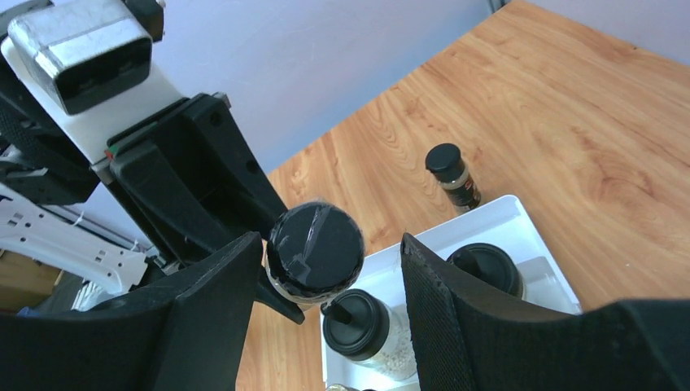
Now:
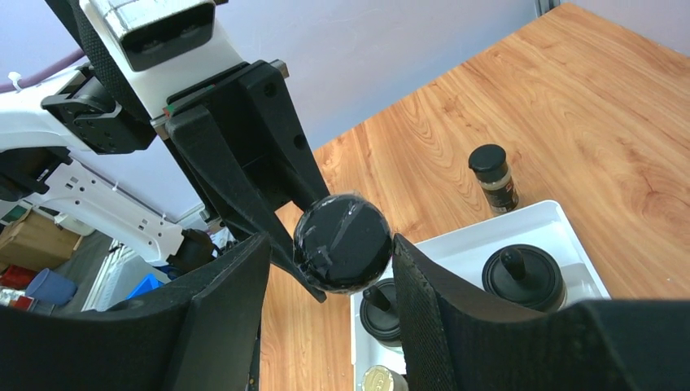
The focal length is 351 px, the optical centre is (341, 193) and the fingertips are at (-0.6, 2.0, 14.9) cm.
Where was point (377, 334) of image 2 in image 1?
[341, 349]
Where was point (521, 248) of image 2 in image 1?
[475, 247]
